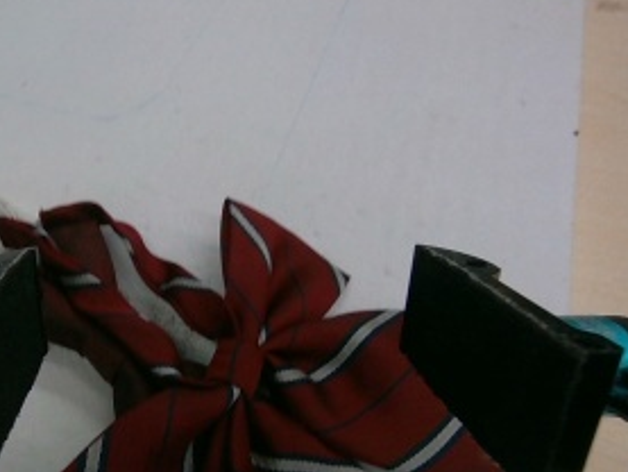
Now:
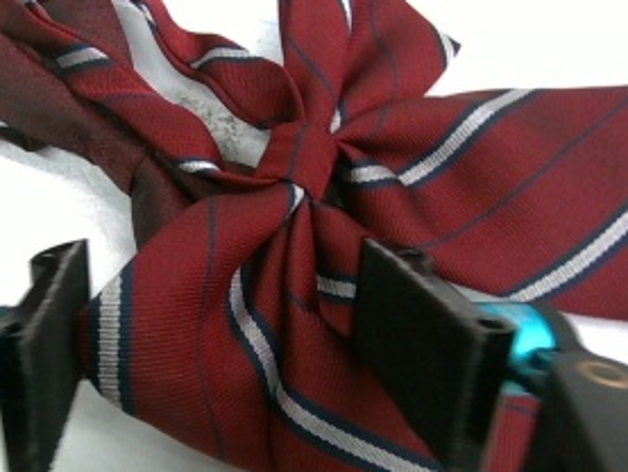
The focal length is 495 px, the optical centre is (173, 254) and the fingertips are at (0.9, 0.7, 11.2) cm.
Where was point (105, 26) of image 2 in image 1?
[97, 253]
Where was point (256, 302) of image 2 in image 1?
out of view
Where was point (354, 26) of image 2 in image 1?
[273, 267]
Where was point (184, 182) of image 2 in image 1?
[153, 379]
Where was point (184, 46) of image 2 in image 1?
[155, 271]
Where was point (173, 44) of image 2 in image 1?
[147, 269]
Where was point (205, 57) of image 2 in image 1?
[170, 283]
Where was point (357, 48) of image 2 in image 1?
[275, 283]
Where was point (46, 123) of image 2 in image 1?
[50, 326]
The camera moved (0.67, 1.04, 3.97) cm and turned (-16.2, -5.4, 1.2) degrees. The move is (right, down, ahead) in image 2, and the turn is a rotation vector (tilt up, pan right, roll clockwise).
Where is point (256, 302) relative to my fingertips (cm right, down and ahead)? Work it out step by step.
In image 1: out of view, so can't triangulate
Estimated depth ≈ 9.6 cm
Right of the camera = (x − centre x) × depth / focal length = (256 − 173) × 9.6 / 495 = 1.6 cm
Down from the camera = (y − centre y) × depth / focal length = (302 − 254) × 9.6 / 495 = 0.9 cm
Offset = (right, down, depth) − fingertips = (1.6, 0.9, 9.6) − (0.9, 0.7, 11.2) = (0.7, 0.2, -1.6) cm
If I closed now, would that point be between the fingertips? yes
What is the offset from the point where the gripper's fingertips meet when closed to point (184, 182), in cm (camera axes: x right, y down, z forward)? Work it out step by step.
In image 1: (153, 379)
Lens distortion: small
Corrected for the turn = (153, 379) rotated by (16.2, 5.4, -1.2) degrees = (201, 236)
Parallax in y = 236 − 182 = 54 px
Pixels from centre = 236 − 254 = -18 px
Depth = (focal length × move down − pixels from centre × move ahead) / parallax = (495 × 1.04 − (-18) × 3.97) / 54 = (514.8 − (-71.46)) / 54 = 586.26 / 54 = 10.9 cm
Right of the camera = (x − centre x) × depth / focal length = (184 − 173) × 10.9 / 495 = 0.2 cm
Down from the camera = (y − centre y) × depth / focal length = (182 − 254) × 10.9 / 495 = -1.6 cm
Offset = (right, down, depth) − fingertips = (0.2, -1.6, 10.9) − (0.9, 0.7, 11.2) = (-0.7, -2.3, -0.3) cm
If I closed now, would that point be between the fingertips? no
